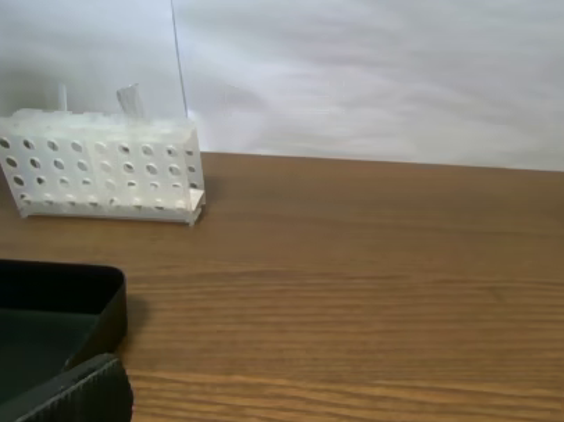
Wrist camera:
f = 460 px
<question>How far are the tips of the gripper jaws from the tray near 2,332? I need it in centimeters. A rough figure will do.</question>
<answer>34</answer>
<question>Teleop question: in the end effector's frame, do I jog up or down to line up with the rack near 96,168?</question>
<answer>down</answer>
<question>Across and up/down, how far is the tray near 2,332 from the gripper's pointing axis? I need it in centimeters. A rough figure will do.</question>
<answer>left by 25, down by 14</answer>
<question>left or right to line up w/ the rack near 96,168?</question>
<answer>left</answer>
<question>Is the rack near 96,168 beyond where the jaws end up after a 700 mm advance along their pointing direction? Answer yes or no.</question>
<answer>no</answer>
